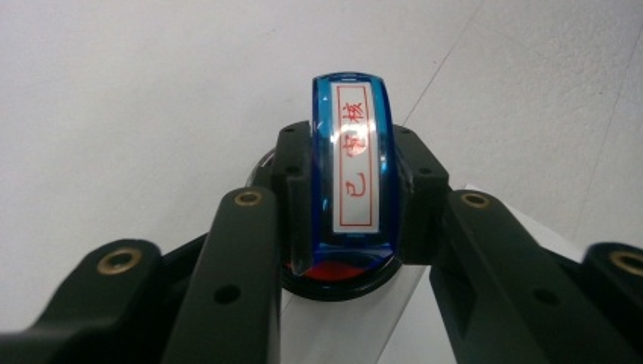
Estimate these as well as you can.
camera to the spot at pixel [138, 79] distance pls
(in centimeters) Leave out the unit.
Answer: 15.7
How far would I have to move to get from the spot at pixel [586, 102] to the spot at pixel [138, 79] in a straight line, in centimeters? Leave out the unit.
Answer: 23.3
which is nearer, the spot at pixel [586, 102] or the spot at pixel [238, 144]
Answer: spot at pixel [238, 144]
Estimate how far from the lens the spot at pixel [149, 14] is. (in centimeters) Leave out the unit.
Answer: 17.3
